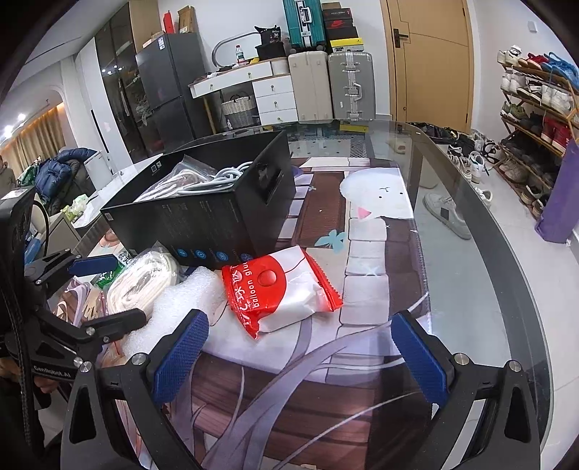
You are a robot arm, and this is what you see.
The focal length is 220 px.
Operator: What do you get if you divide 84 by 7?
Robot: It is 12
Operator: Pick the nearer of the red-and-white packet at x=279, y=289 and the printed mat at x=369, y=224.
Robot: the red-and-white packet
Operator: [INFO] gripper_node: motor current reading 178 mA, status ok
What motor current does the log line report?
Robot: The log line reports a motor current of 178 mA.
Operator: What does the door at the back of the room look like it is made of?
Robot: The door looks like it is made of wood.
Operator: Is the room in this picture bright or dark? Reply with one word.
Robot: Bright
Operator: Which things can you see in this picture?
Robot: There is a black box holding white cables, a red packet, a clear-wrapped white item, a glass-edged table, suitcases, a fridge, a door and a rack of shoes.
